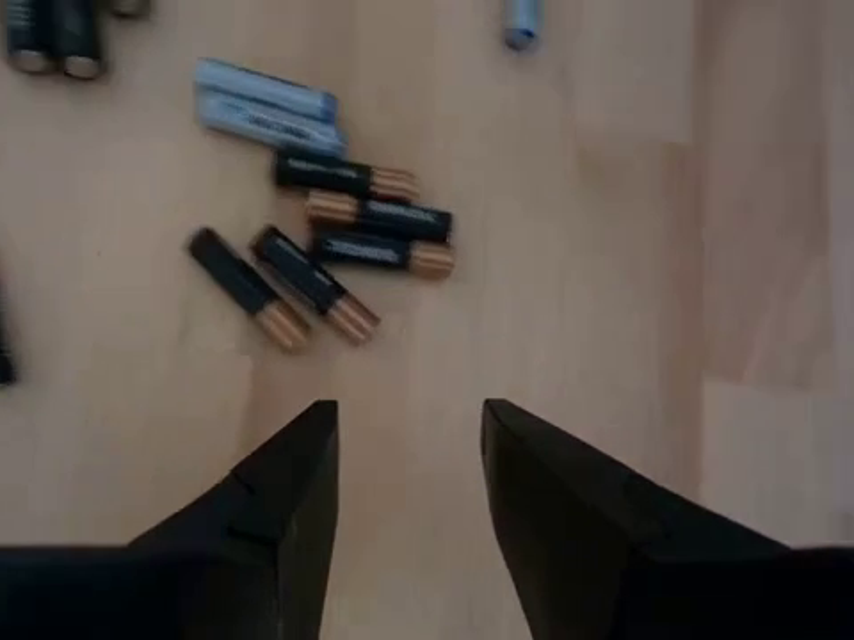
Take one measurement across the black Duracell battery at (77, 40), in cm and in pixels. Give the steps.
Real size ≈ 1.3 cm
Edge pixels: (54, 40), (102, 40)
Size in pixels = 102 − 54 = 48 px
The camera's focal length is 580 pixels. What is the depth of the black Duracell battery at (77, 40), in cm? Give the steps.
Depth = focal length × real size ÷ size in pixels = 580 × 1.3 ÷ 48 = 15.7 cm
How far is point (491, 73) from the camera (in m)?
0.19
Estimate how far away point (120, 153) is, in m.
0.17
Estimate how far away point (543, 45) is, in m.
0.19
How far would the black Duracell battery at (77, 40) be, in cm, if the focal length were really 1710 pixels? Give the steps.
Depth = focal length × real size ÷ size in pixels = 1710 × 1.3 ÷ 48 = 46.3 cm
